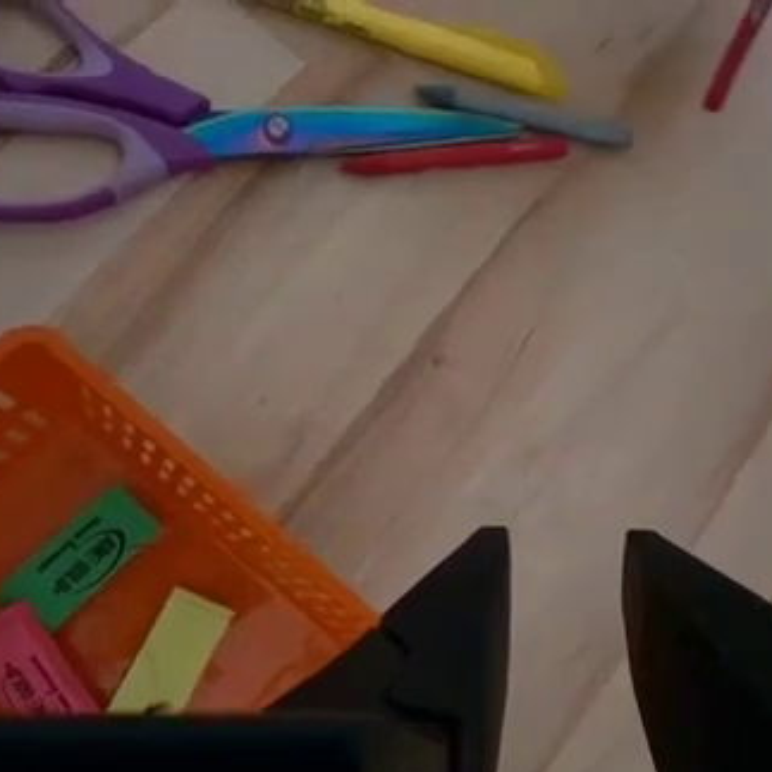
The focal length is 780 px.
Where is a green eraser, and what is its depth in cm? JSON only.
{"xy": [77, 562], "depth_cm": 22.9}
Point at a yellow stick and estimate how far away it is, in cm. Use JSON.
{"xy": [429, 44], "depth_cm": 28.0}
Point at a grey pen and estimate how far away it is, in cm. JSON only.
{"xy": [524, 115], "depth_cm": 29.1}
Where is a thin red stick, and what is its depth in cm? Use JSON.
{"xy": [452, 156], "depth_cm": 28.3}
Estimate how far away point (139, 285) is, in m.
0.25
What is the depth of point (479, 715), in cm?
7.4
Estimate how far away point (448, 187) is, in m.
0.29
